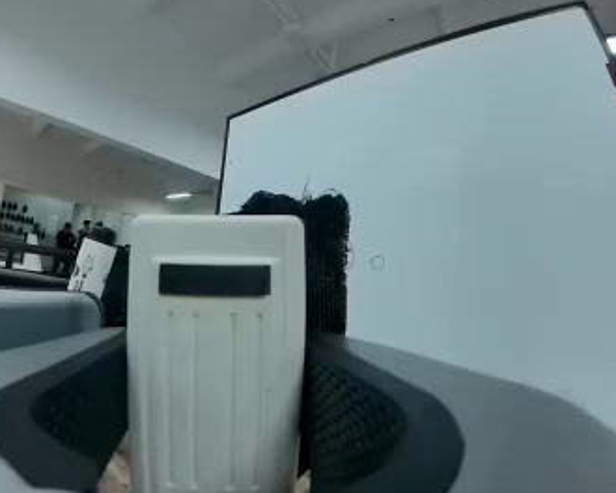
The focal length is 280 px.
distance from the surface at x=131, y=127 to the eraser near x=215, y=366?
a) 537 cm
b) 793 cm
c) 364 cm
c)
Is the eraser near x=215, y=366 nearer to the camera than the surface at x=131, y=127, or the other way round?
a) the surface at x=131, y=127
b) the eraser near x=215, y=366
b)
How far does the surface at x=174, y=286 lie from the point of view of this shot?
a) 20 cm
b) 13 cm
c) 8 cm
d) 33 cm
c)
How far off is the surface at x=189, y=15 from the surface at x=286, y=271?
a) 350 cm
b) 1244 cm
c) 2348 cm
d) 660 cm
a)
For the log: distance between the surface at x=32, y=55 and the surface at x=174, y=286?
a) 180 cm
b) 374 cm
b)
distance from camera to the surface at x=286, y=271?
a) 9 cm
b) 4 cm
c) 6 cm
a)
